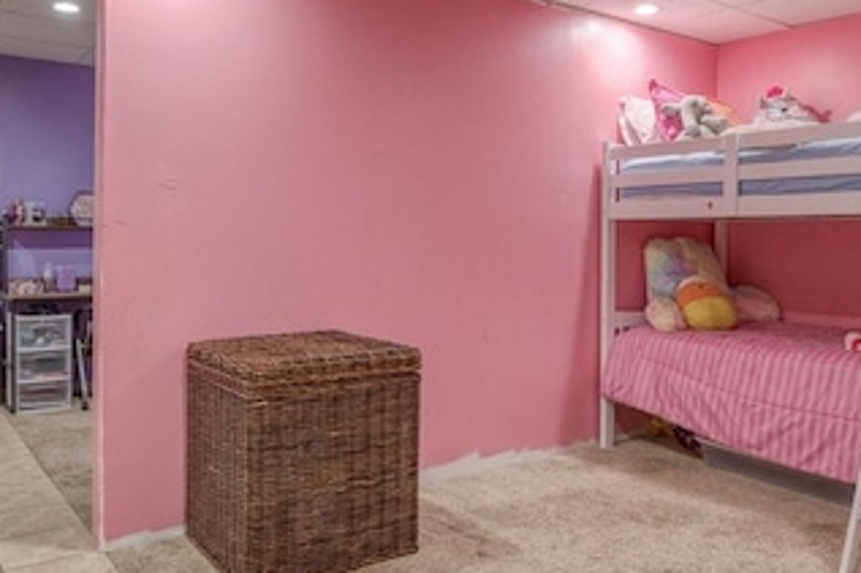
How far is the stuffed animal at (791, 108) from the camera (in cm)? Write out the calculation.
Edges: (753, 117), (829, 115)
Actual size ≈ 38.9 cm
Size in pixels = √((829 - 753)² + (117 - 115)²) = 76 px
Focal length ≈ 790 px
Distance from the camera = focal length · actual size / size in pixels = 790 · 38.9 / 76 = 404.4 cm
